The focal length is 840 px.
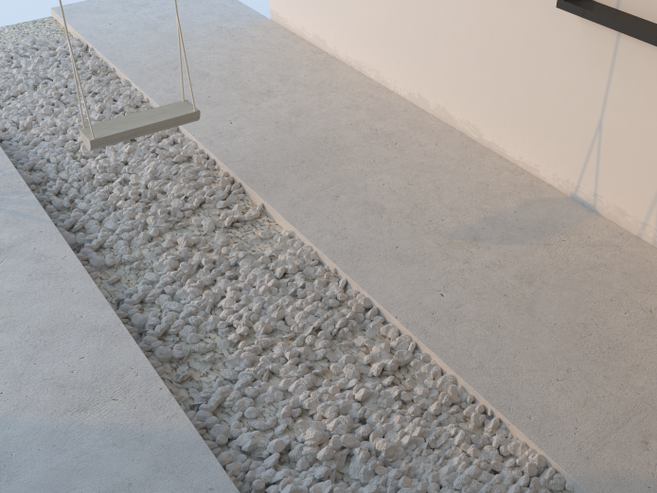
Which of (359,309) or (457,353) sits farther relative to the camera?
(359,309)

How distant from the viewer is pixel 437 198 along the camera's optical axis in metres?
3.57

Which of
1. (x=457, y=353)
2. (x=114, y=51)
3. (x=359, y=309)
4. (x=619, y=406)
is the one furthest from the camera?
(x=114, y=51)

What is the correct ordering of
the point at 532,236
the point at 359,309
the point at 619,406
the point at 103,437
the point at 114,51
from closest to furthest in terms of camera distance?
the point at 103,437
the point at 619,406
the point at 359,309
the point at 532,236
the point at 114,51

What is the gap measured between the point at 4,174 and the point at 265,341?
1.61 m

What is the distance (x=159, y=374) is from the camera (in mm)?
2758

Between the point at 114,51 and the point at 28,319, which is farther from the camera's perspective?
the point at 114,51

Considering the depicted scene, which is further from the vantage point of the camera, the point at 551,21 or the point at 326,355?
the point at 551,21

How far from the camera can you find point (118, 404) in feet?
8.16

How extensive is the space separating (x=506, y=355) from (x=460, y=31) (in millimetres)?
1724

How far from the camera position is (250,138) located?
13.3ft

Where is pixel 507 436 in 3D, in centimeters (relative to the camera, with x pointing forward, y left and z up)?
(249, -54, -57)

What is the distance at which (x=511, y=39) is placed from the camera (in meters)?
3.60

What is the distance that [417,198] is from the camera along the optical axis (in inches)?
141

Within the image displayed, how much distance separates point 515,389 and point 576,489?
399 mm

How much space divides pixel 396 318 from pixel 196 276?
82 centimetres

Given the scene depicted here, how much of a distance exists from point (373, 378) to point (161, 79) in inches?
102

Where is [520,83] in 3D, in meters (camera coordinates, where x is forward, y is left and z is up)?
(3.63, -0.80, 0.67)

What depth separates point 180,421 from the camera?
95.5 inches

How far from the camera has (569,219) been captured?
135 inches

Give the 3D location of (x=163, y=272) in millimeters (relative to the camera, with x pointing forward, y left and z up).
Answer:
(3215, 636, -99)

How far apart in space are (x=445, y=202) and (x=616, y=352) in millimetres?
1071

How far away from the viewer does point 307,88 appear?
4.53 meters
